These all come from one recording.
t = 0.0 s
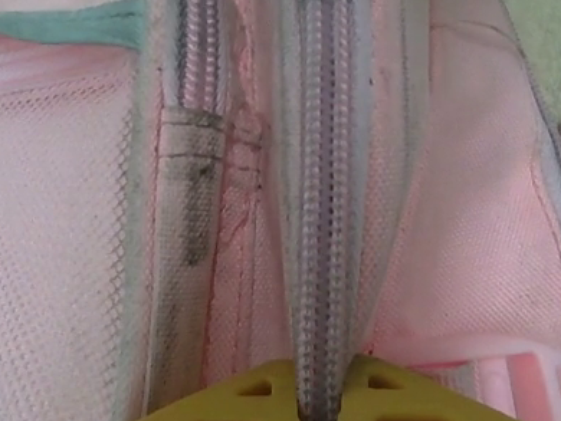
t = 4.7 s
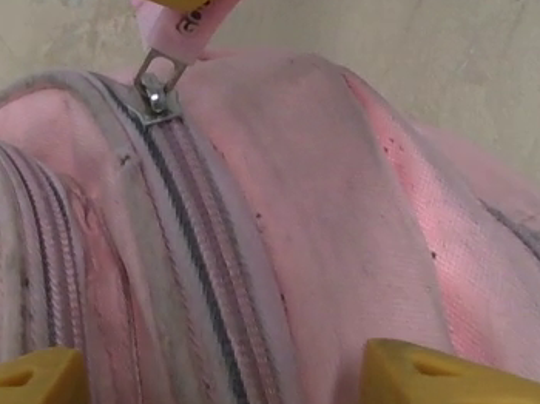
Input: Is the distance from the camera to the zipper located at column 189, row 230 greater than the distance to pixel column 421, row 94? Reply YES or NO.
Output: NO
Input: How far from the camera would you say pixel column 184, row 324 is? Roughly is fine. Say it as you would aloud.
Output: four inches
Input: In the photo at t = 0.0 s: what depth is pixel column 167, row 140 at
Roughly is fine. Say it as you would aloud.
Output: four inches
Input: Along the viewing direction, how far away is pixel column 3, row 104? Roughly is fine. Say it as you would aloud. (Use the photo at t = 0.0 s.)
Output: five inches
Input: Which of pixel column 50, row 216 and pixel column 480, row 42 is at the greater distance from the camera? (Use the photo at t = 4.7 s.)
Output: pixel column 480, row 42
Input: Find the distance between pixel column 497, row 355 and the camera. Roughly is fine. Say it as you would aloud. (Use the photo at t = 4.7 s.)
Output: five inches
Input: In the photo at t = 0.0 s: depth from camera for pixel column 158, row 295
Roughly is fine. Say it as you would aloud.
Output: four inches
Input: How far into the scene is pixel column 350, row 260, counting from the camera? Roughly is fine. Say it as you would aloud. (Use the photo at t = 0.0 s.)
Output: three inches
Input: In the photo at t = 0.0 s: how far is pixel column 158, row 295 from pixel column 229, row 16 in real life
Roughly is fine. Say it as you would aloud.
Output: two inches
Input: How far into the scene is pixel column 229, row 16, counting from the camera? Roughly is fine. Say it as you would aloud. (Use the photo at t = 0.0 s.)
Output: four inches
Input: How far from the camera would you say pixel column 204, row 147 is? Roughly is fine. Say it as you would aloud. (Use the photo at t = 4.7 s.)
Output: four inches
